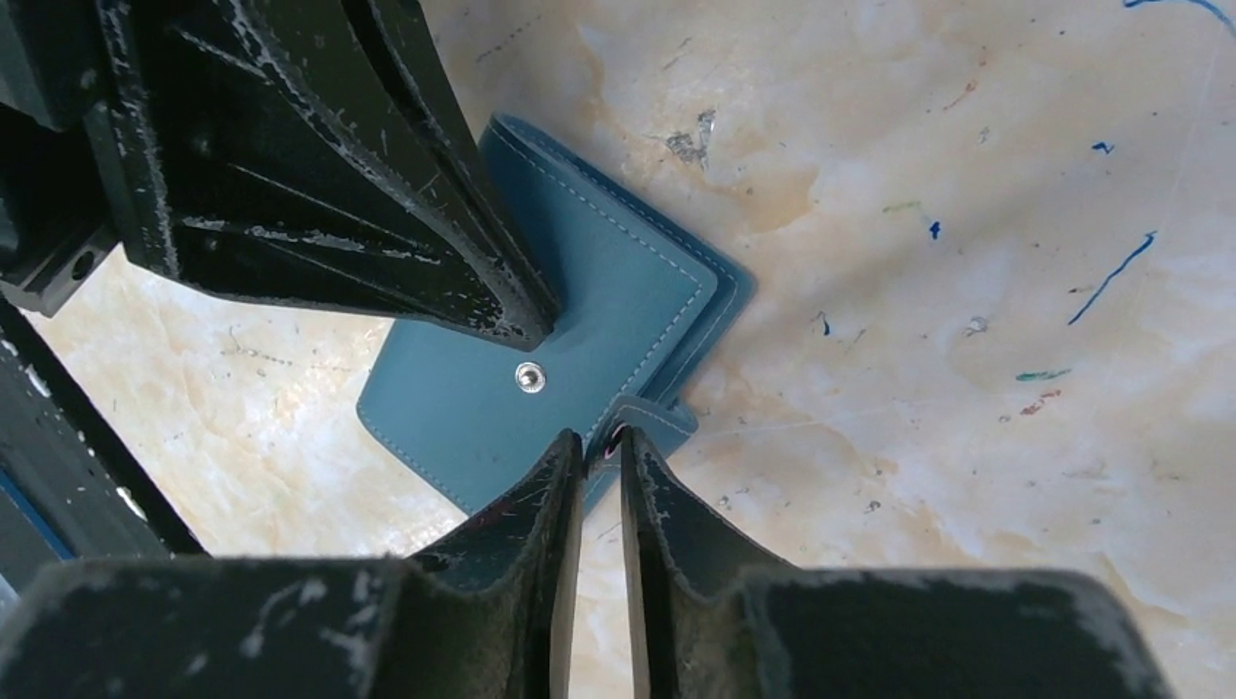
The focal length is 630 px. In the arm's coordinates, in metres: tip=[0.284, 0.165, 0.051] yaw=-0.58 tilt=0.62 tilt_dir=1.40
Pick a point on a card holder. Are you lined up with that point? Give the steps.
Card holder: pixel (470, 401)
Spot straight below the gripper: (619, 415)
Error right in the image ~ -0.051 m
Error up in the image ~ -0.007 m (as if seen from straight overhead; perspective puts the point's pixel above the landing spot)
Image right, in the arm's axes = (cos(yaw), sin(yaw)) = (cos(-0.58), sin(-0.58)) = (0.836, -0.548)
Image up, in the arm's axes = (-sin(yaw), cos(yaw)) = (0.548, 0.836)
Move = error right * image right + error up * image up = -0.051 * (0.836, -0.548) + (-0.007) * (0.548, 0.836) = (-0.046, 0.022) m
Goal = tip + move = (0.284, 0.165) + (-0.046, 0.022) = (0.238, 0.187) m
Distance to move = sqrt((-0.046)**2 + 0.022**2) = 0.051 m
Lined up (within 0.02 m)? 0.051 >= 0.02, so no
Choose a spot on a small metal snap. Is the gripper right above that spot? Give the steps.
Small metal snap: pixel (529, 374)
Spot straight below the gripper: (619, 415)
Error right in the image ~ -0.030 m
Error up in the image ~ 0.004 m
Image right, in the arm's axes = (cos(yaw), sin(yaw)) = (cos(-0.58), sin(-0.58)) = (0.836, -0.548)
Image up, in the arm's axes = (-sin(yaw), cos(yaw)) = (0.548, 0.836)
Move = error right * image right + error up * image up = -0.030 * (0.836, -0.548) + 0.004 * (0.548, 0.836) = (-0.023, 0.020) m
Goal = tip + move = (0.284, 0.165) + (-0.023, 0.020) = (0.261, 0.185) m
Distance to move = sqrt((-0.023)**2 + 0.020**2) = 0.030 m
Lined up (within 0.02 m)? 0.030 >= 0.02, so no
